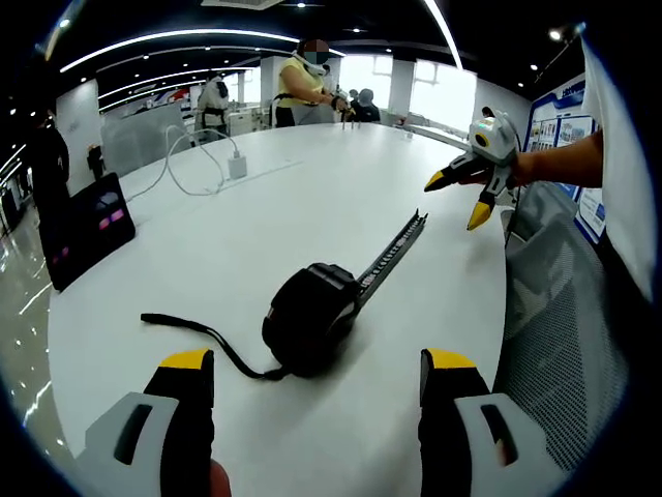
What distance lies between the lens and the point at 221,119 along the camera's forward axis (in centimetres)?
197.1

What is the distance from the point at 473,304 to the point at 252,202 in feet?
1.39

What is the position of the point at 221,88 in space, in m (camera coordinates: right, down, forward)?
(-1.182, -1.870, 1.787)

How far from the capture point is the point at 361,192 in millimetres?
481

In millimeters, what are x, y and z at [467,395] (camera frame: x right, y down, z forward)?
(58, 58, 60)

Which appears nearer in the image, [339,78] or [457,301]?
[457,301]

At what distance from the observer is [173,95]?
368.3 centimetres

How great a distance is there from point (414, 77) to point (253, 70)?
4.43 meters

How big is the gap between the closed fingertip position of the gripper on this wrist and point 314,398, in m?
0.08

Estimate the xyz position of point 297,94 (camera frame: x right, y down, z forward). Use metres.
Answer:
(-0.186, -1.072, 1.212)

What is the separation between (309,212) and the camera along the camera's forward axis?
0.39 m

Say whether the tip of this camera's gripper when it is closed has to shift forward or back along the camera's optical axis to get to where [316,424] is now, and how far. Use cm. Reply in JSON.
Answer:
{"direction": "forward", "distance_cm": 2.5}

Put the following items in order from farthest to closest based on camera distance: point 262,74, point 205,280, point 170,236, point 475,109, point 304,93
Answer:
point 262,74, point 475,109, point 304,93, point 170,236, point 205,280

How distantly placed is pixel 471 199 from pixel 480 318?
0.47 meters

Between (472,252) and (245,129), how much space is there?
11.625 ft

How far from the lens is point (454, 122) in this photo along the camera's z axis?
3928 mm

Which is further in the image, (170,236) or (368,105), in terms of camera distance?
(368,105)

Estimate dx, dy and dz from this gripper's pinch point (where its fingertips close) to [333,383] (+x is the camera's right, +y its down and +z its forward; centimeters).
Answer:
(0.5, 6.1, 5.5)

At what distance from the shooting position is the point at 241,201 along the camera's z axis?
0.42m

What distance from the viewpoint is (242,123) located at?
2828 mm

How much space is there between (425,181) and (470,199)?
15.2cm

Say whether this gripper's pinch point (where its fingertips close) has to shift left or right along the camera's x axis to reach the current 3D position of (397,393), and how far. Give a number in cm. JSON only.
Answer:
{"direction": "right", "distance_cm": 6.5}

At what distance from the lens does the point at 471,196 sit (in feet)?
1.86

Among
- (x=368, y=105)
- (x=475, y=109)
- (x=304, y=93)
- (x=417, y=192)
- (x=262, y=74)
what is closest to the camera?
(x=417, y=192)

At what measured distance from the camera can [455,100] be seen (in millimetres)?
3611

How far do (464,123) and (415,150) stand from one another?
4.75 m

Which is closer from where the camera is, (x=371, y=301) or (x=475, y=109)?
(x=371, y=301)
